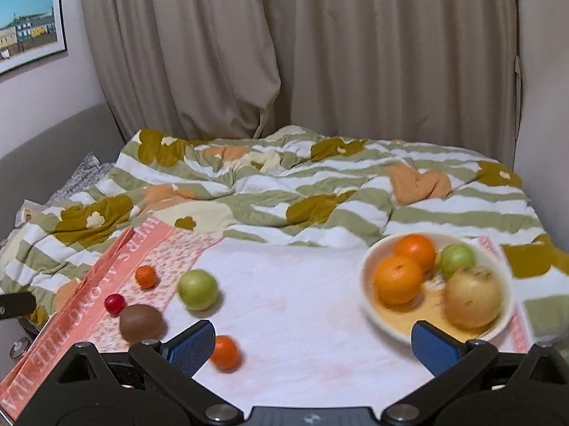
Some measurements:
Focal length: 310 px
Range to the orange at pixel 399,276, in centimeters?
Depth: 33.8 centimeters.

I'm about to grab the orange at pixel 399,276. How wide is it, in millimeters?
I'd put it at 56 millimeters.

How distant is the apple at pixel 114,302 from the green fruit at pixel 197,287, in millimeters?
Somewhere around 150 millimeters.

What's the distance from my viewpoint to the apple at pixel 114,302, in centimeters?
I'd say 38.2 centimeters.

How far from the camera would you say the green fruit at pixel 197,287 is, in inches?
Maybe 14.4 inches.

